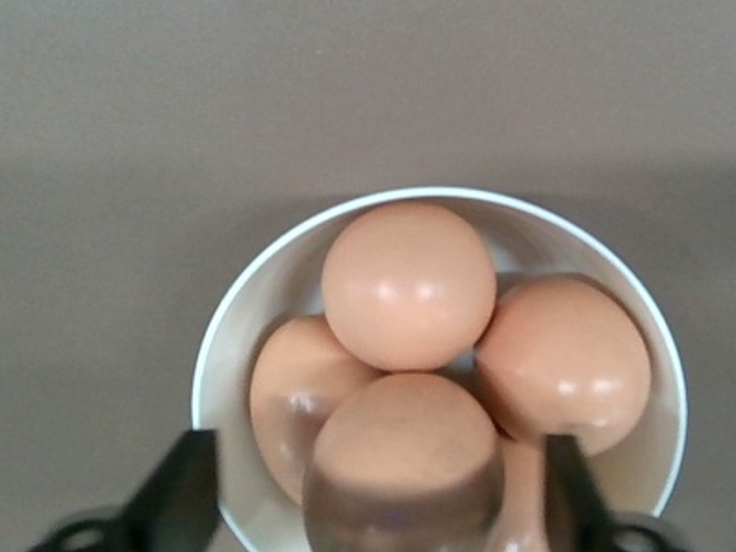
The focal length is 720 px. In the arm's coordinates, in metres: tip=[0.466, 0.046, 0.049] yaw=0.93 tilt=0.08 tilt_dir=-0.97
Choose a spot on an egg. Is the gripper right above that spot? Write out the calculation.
Egg: at (403, 488)
Spot straight below the gripper: (385, 462)
Offset right in the picture ≈ 0.005 m
Offset up in the picture ≈ 0.006 m (measured parallel to the ground, though from here the point appears below the landing spot)
Picture right, in the arm's axes = (cos(yaw), sin(yaw)) = (cos(0.93), sin(0.93)) = (0.598, 0.802)
Picture up, in the arm's axes = (-sin(yaw), cos(yaw)) = (-0.802, 0.598)
Move = offset right × picture right + offset up × picture up = 0.005 × (0.598, 0.802) + 0.006 × (-0.802, 0.598) = (-0.002, 0.008) m
Goal = tip + move = (0.466, 0.046) + (-0.002, 0.008) = (0.464, 0.054) m
Distance to move = √((-0.002)² + 0.008²) = 0.008 m
Lined up (within 0.02 m)? 0.008 < 0.02, so yes
